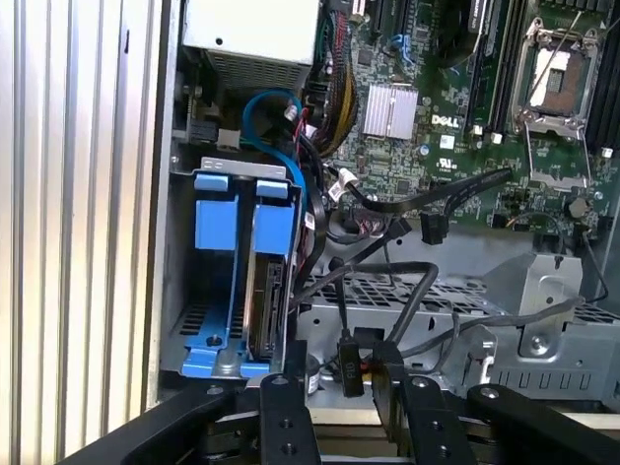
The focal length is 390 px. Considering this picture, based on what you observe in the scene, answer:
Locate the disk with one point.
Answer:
[263,300]

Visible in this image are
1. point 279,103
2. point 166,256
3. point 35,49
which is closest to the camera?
point 166,256

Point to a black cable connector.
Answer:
(347, 368)

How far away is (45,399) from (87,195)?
0.647ft

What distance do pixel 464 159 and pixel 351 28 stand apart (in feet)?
0.505

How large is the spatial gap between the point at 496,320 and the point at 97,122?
0.350 metres

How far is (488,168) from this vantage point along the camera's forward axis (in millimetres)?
366

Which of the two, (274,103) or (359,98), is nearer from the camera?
(274,103)

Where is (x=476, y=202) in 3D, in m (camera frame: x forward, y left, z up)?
(0.371, -0.159, 0.029)

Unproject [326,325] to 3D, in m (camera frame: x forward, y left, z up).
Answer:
(0.285, -0.012, -0.068)

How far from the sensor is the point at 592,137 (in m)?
0.370

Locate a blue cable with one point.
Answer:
[247, 118]

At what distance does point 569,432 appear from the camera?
89mm

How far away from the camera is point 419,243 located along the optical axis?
383mm

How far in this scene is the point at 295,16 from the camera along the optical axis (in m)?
0.185

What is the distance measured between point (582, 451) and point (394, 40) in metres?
0.320

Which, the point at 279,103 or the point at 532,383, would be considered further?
the point at 532,383

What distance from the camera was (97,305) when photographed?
353mm

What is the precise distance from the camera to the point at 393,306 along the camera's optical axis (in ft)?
0.982

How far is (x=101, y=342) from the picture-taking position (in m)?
0.359
